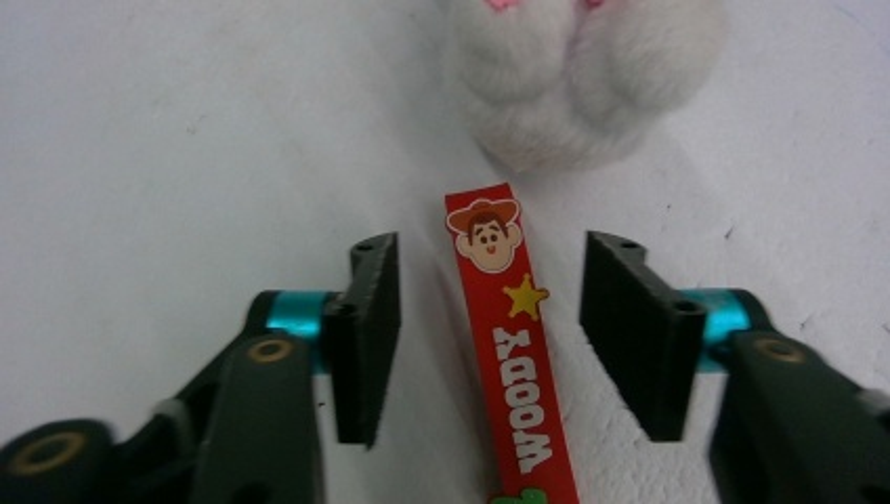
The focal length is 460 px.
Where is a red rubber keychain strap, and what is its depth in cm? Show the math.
Location: (502, 292)
Edge pixels: (478, 354), (544, 343)
Apparent span = sqrt((544 - 478)**2 + (354 - 343)**2) = 67 px
True span ~ 1.5 cm
Depth = focal length * true span / apparent span = 460 * 1.5 / 67 = 10.3 cm
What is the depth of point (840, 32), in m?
0.134
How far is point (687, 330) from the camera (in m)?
0.067
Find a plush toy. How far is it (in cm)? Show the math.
Location: (569, 70)
Edge pixels: (448, 85), (700, 85)
Apparent span = 700 - 448 = 252 px
True span ~ 4.6 cm
Depth = focal length * true span / apparent span = 460 * 4.6 / 252 = 8.4 cm
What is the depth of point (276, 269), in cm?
11.9
